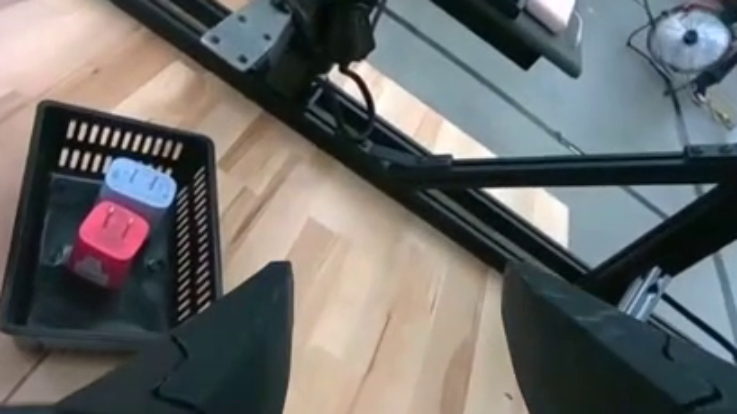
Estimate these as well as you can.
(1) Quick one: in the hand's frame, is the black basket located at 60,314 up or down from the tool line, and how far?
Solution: The gripper's vertical error to the black basket located at 60,314, expressed in its own frame, is 13.0 centimeters down.
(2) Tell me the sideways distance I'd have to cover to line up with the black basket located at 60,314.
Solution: The horizontal offset in the image from the tool tip to the black basket located at 60,314 is 17.8 centimeters left.
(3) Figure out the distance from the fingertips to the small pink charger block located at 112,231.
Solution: From the fingertips, the distance to the small pink charger block located at 112,231 comes to 27.5 centimeters.
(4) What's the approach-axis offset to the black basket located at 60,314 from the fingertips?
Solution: For the fingertips to be even with the black basket located at 60,314, the arm must advance 19.4 centimeters.
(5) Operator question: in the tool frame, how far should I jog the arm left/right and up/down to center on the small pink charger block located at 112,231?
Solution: The in-plane displacement from the gripper axis to the small pink charger block located at 112,231 amounts to 14.9 centimeters left and 8.7 centimeters down.
